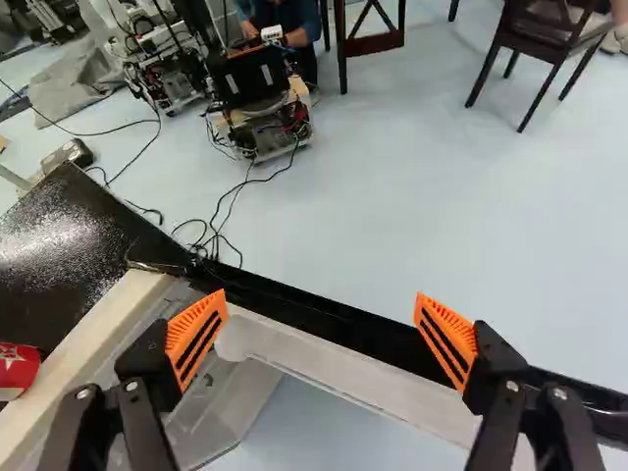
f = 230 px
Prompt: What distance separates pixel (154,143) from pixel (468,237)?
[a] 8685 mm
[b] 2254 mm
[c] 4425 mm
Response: [b]

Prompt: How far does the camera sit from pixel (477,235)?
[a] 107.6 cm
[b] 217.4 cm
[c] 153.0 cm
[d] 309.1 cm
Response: [a]

